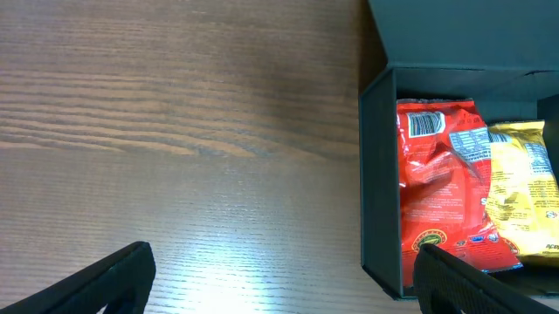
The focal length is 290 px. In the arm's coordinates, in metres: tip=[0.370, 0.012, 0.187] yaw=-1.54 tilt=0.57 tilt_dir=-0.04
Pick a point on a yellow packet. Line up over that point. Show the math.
Yellow packet: at (522, 199)
Going straight down, the gripper lands at: (270, 212)
Offset right in the image ≈ 0.226 m
Offset up in the image ≈ 0.018 m
Image right, in the arm's axes = (cos(yaw), sin(yaw)) = (cos(-1.54), sin(-1.54)) = (0.031, -1.000)
Image up, in the arm's axes = (-sin(yaw), cos(yaw)) = (1.000, 0.031)
Move = offset right × image right + offset up × image up = 0.226 × (0.031, -1.000) + 0.018 × (1.000, 0.031) = (0.025, -0.225) m
Target = tip + move = (0.370, 0.012) + (0.025, -0.225) = (0.395, -0.213) m
Length of the move = √(0.025² + (-0.225)²) = 0.226 m
Lined up to begin with (within 0.02 m)? 0.226 ≥ 0.02, so no
